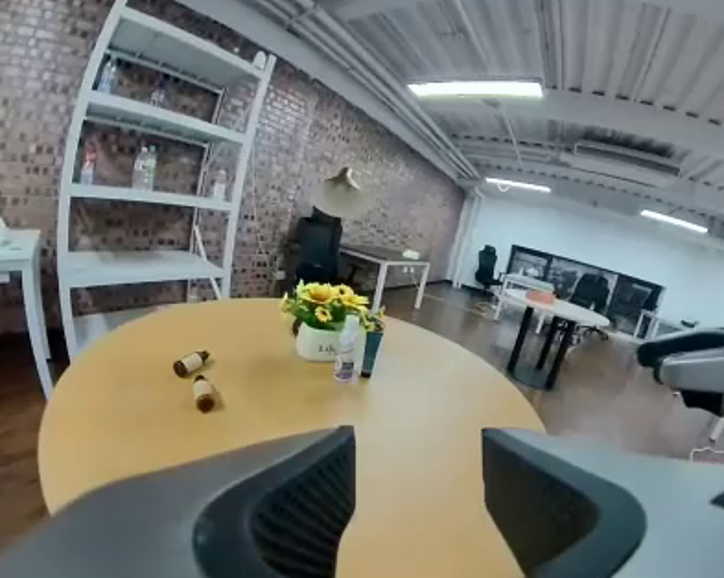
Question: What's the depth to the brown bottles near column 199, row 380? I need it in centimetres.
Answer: Roughly 45.9 centimetres.

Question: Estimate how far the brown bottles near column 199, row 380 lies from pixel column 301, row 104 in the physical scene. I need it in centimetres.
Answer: I get 278.7 centimetres.

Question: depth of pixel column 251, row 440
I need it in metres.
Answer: The camera is 0.383 metres from pixel column 251, row 440.

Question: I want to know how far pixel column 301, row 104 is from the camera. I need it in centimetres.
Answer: It's 243.7 centimetres away.

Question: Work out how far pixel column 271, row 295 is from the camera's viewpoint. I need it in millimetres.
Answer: I'd estimate 2897 millimetres.

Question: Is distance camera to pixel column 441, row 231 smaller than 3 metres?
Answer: nope

